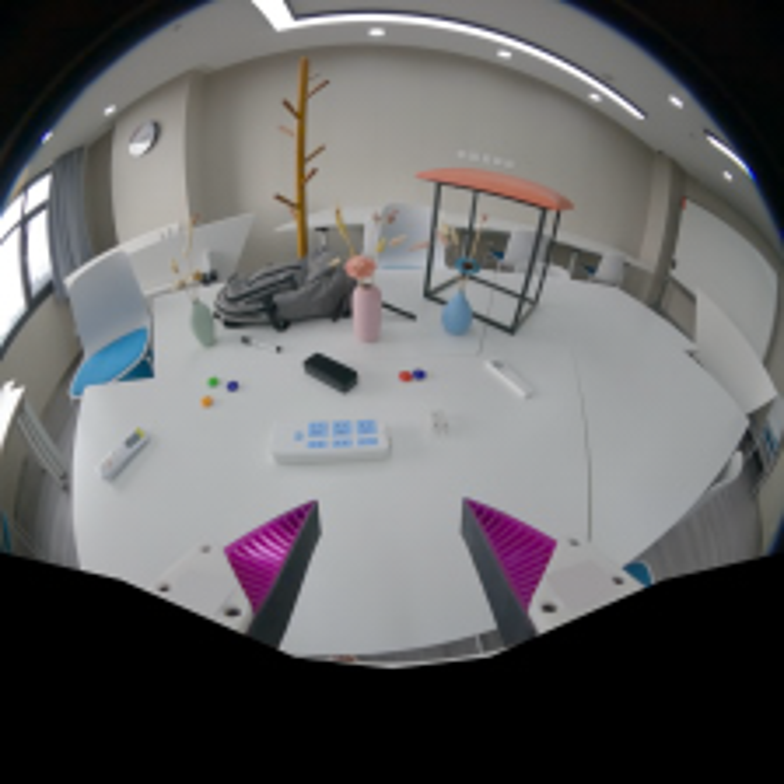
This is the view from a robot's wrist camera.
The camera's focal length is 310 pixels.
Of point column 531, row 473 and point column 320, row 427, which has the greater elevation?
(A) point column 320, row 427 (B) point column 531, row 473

A

